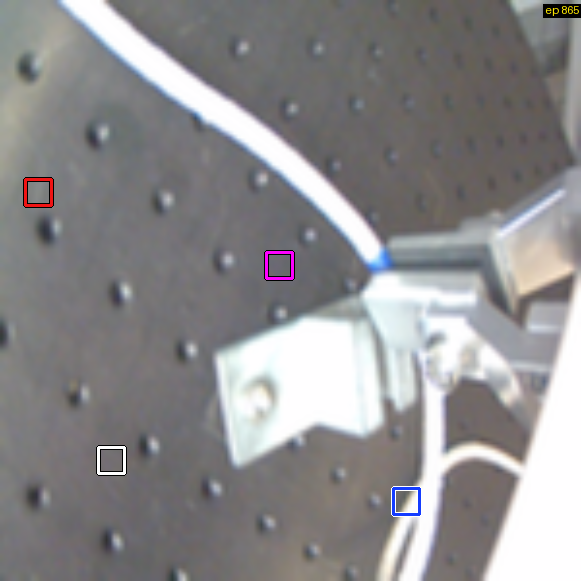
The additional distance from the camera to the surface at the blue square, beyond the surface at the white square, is 3 in.
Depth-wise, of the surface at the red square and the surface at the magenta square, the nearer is the surface at the red square.
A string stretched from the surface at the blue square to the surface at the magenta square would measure 4 in.
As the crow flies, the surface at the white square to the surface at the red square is 2 in.
